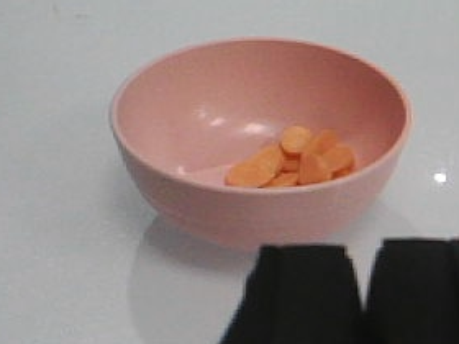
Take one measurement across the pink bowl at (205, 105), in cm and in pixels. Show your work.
Actual size ≈ 12.9 cm
Edges: (123, 158), (408, 124)
Apparent size = √((408 − 123)² + (158 − 124)²) = 287 px
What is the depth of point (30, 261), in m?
0.351
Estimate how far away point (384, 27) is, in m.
0.579
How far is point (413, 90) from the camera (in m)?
0.501
